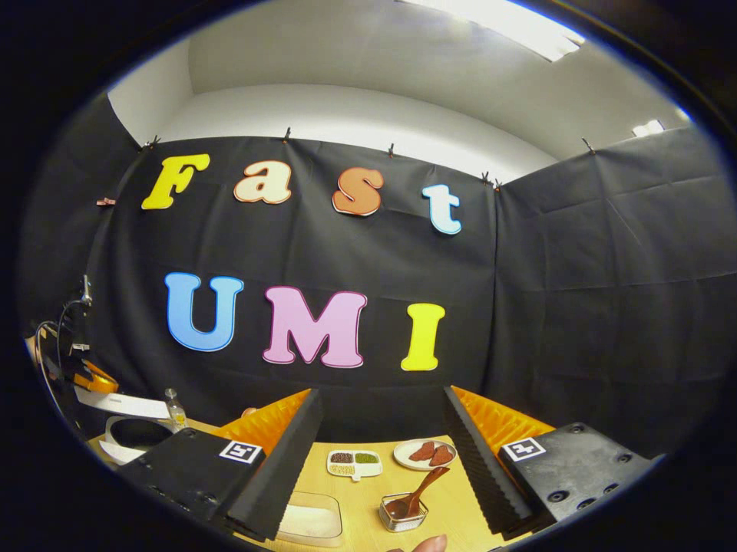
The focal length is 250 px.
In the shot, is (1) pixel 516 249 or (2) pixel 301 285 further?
(1) pixel 516 249

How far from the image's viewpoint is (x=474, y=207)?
1121mm

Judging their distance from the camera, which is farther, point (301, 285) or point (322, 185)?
point (322, 185)

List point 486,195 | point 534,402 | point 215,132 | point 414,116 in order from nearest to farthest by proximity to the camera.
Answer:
point 534,402
point 215,132
point 486,195
point 414,116

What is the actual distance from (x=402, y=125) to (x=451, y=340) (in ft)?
4.934

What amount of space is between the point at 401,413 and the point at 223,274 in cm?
91.0

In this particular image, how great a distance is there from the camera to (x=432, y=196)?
3.461 feet

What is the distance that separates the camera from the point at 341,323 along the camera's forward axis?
856 millimetres

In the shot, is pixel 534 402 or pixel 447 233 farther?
pixel 447 233

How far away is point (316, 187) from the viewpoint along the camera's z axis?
37.57 inches

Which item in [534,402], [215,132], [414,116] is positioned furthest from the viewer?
[414,116]

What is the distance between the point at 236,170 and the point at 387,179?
2.248ft

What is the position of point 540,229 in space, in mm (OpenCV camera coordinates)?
(757, -241, 878)

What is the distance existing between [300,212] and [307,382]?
0.725 metres

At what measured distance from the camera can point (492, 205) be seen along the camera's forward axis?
1.158 m

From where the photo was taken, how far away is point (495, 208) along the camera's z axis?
1.156 m

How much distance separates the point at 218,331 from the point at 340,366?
474mm

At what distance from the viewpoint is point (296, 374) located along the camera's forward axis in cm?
78.3

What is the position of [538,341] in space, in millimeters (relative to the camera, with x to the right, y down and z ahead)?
(667, 291, 764)

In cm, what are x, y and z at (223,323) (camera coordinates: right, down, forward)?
(-52.8, 19.3, 76.5)

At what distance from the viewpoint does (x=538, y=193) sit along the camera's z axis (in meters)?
0.906

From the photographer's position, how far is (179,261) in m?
0.729

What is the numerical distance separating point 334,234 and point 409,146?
0.842 m
